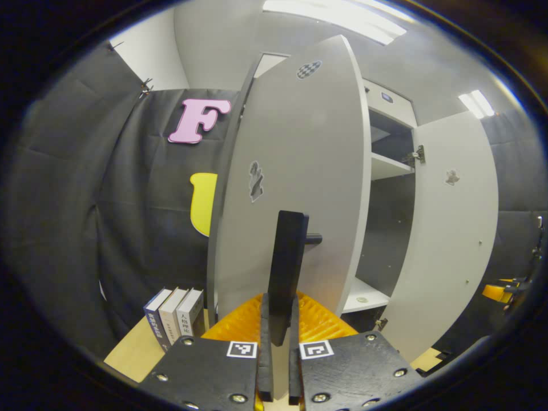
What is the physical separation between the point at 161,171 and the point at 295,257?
541 mm

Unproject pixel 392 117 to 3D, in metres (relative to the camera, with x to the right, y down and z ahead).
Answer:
(0.190, -0.163, 0.217)

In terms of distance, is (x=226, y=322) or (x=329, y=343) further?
(x=226, y=322)

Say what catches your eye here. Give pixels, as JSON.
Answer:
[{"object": "shoe cabinet", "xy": [389, 166]}, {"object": "wooden table", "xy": [138, 356]}]

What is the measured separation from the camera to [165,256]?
0.492 metres

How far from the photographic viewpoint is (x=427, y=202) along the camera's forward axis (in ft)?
0.699

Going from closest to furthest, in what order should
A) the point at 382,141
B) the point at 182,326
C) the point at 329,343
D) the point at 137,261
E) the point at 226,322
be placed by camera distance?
the point at 329,343 < the point at 226,322 < the point at 182,326 < the point at 382,141 < the point at 137,261

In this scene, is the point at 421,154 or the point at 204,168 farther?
the point at 204,168

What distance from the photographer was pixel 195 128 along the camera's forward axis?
0.488 meters

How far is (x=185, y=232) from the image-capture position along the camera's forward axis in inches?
19.93

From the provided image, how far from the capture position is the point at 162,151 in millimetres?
478

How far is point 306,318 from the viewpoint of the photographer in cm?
9.0

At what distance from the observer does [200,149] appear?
1.658 ft

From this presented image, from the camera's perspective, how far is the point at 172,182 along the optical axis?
1.614 feet

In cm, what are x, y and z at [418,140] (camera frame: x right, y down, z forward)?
(24.7, -12.8, 22.1)

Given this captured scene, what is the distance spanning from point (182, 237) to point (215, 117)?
44.1cm

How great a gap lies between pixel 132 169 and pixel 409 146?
2.382ft

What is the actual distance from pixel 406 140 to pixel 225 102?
0.545 metres
